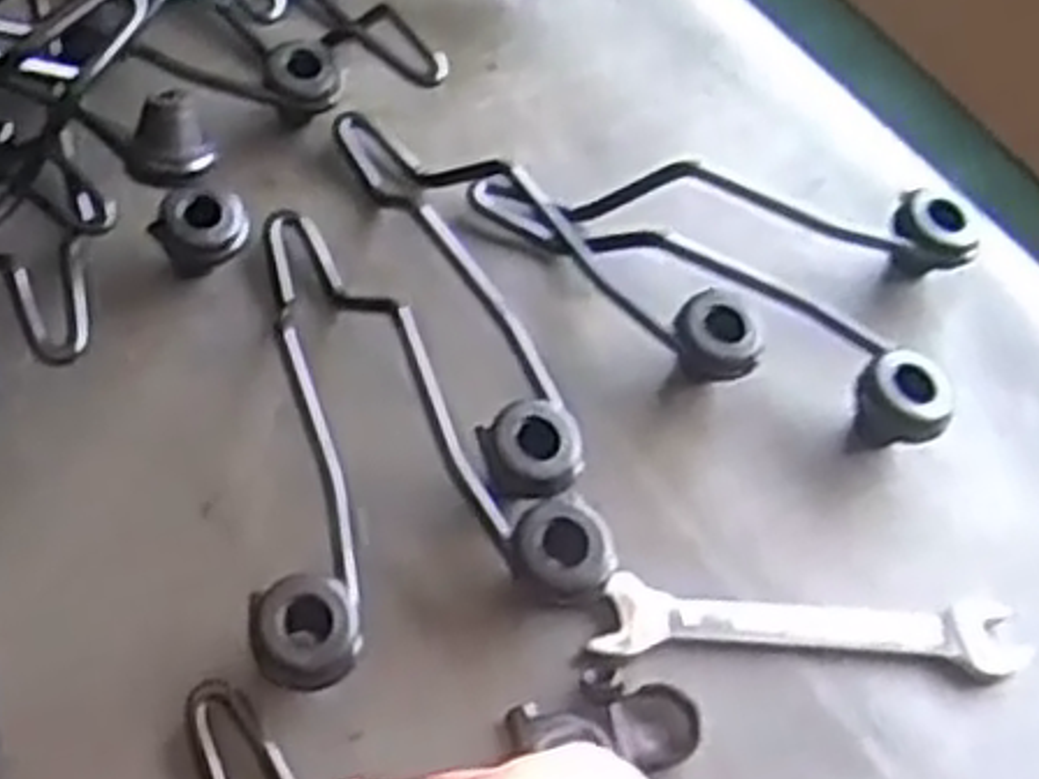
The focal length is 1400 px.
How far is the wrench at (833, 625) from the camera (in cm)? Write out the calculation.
Edge pixels: (600, 633), (1032, 659)
True size across the line of sight ≈ 14.1 cm
Apparent size = √((1032 − 600)² + (659 − 633)²) = 433 px
Depth = focal length × true size / apparent size = 1400 × 14.1 / 433 = 45.6 cm
